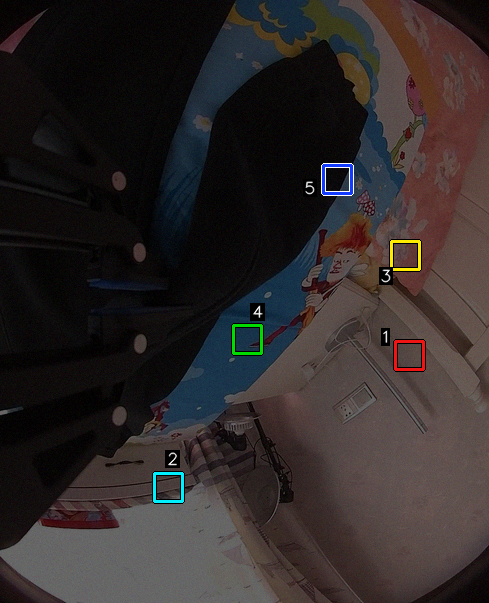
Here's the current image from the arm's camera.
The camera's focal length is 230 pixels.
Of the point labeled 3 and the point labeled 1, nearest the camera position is the point labeled 3.
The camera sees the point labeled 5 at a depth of 19.6 centimetres.
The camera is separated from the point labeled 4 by 41.6 centimetres.
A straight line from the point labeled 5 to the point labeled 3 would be 40.4 centimetres long.
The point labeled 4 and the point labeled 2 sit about 57.1 centimetres from each other.
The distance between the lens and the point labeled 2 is 52.4 centimetres.
